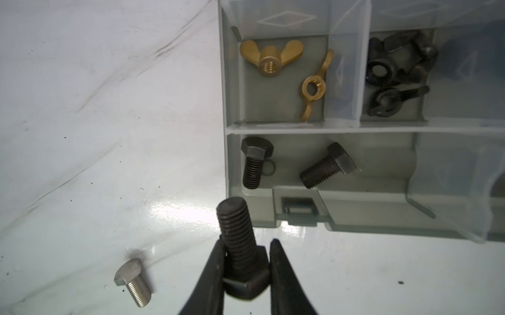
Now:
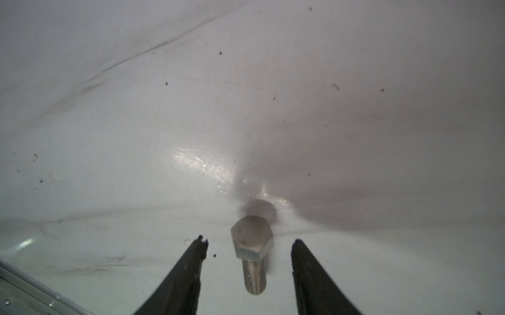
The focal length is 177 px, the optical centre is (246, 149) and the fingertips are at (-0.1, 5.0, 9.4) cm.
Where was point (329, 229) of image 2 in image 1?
[179, 251]
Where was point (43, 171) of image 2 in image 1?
[9, 265]
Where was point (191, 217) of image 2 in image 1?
[103, 269]
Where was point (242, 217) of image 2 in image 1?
[127, 261]
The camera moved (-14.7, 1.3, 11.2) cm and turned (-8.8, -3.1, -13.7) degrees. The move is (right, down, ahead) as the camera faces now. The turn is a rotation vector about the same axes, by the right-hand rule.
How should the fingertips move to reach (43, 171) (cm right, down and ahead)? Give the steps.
Match in image 1: (9, 265)
Lens distortion: small
Corrected for the turn = (9, 265) rotated by (8.8, 3.1, 13.7) degrees = (31, 174)
Parallax in x = 31 - 43 = -12 px
Pixels from centre = 31 - 246 = -215 px
Depth = (focal length * move right - pixels from centre * move ahead) / parallax = (177 * (-14.7) - (-215) * 11.2) / (-12) = (-2601.9 - (-2408)) / (-12) = -193.9 / (-12) = 16.2 cm
Right of the camera ~ -18.6 cm
Down from the camera ~ 1.8 cm
From the fingertips = (right, down, depth) - fingertips = (-18.6, 1.8, 16.2) - (-0.1, 5.0, 9.4) = (-18.5, -3.2, 6.8) cm
Is that point where the fingertips would close? no
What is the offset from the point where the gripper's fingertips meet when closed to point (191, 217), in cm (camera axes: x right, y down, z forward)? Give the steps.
Match in image 1: (103, 269)
Lens distortion: small
Corrected for the turn = (103, 269) rotated by (8.8, 3.1, 13.7) degrees = (109, 198)
Parallax in x = 109 - 191 = -82 px
Pixels from centre = 109 - 246 = -137 px
Depth = (focal length * move right - pixels from centre * move ahead) / parallax = (177 * (-14.7) - (-137) * 11.2) / (-82) = (-2601.9 - (-1534.4)) / (-82) = -1067.5 / (-82) = 13.0 cm
Right of the camera ~ -4.0 cm
Down from the camera ~ 4.7 cm
From the fingertips = (right, down, depth) - fingertips = (-4.0, 4.7, 13.0) - (-0.1, 5.0, 9.4) = (-3.9, -0.3, 3.6) cm
Is that point where the fingertips would close? no
